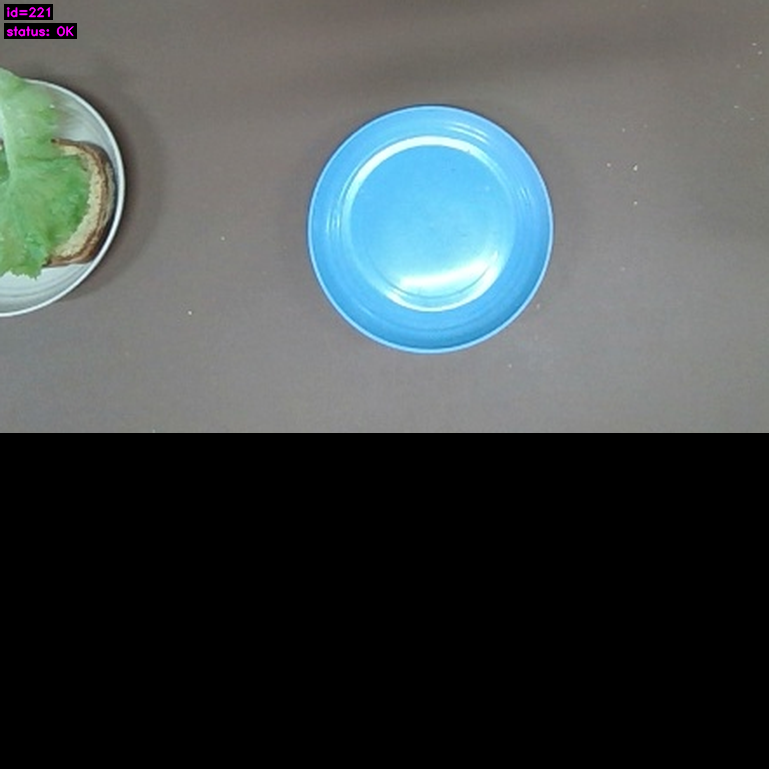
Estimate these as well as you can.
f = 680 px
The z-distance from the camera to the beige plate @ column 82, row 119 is 22.8 inches.
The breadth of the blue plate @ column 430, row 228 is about 7.9 inches.
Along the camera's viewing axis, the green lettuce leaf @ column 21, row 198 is 20.8 inches out.
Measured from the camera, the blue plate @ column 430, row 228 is 22.2 inches away.
